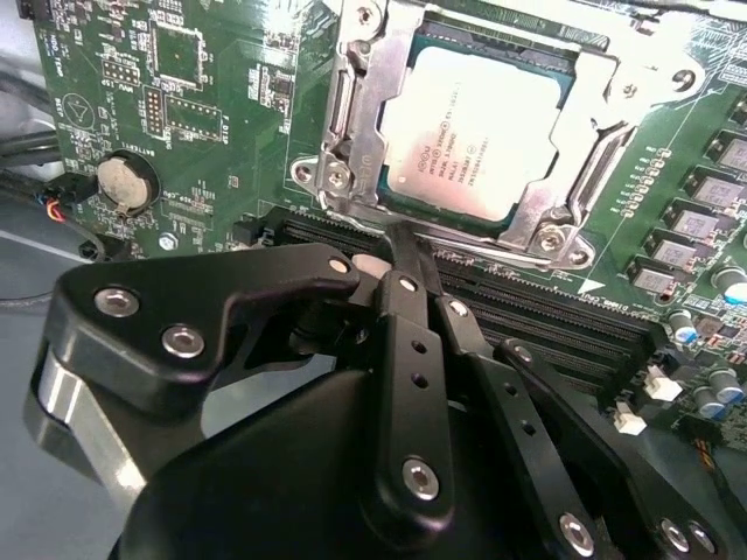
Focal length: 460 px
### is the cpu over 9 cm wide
No

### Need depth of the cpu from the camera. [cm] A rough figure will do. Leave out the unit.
13

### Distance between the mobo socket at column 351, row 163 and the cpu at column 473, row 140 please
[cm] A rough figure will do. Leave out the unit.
4

